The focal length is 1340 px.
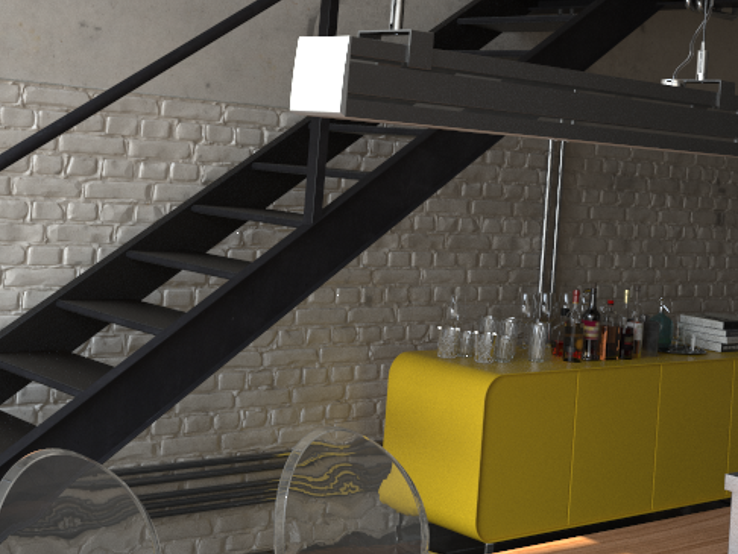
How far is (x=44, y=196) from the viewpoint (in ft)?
15.2

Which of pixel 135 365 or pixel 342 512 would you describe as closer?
pixel 342 512

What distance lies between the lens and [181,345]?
397cm

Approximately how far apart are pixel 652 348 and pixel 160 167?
244 cm

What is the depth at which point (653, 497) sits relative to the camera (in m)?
5.98

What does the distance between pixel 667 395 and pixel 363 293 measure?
1440 mm

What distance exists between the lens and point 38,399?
4.71 meters

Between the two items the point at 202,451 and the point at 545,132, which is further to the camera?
the point at 202,451

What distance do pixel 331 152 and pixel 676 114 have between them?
9.10 feet

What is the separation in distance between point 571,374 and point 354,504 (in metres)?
2.59

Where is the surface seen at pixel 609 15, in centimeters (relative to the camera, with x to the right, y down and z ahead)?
(92, -99, 504)

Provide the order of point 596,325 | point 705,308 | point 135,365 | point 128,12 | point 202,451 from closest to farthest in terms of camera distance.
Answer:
point 135,365
point 128,12
point 202,451
point 596,325
point 705,308

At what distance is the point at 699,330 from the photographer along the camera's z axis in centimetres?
649

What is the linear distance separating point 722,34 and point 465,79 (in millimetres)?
5348

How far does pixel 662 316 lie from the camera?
6362 millimetres

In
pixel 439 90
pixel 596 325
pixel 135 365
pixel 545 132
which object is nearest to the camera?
pixel 439 90

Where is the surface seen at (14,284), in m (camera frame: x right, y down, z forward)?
(-1.19, 0.02, 4.60)

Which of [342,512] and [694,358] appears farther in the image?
[694,358]

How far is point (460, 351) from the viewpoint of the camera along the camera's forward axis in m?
5.61

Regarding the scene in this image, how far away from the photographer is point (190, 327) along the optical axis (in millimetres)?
3980

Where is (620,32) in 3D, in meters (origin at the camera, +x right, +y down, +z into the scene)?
(0.97, -0.94, 5.10)

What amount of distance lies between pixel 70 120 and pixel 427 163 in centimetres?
134

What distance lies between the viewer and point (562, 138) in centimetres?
226
